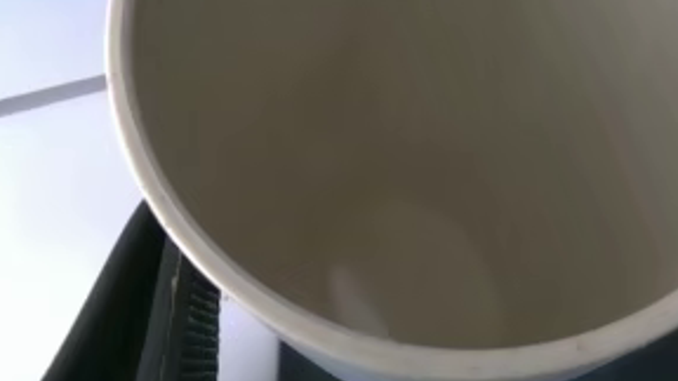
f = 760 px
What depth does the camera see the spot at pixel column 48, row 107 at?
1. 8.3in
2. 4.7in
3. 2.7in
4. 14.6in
4. 14.6in
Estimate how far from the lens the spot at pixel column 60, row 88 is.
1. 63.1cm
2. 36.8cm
2. 36.8cm
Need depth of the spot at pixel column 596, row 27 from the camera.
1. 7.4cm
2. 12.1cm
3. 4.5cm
2. 12.1cm
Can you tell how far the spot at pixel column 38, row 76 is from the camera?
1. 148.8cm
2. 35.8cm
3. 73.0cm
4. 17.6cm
2. 35.8cm
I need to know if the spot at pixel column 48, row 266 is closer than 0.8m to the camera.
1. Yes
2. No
1. Yes
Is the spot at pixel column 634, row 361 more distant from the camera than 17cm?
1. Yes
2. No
1. Yes
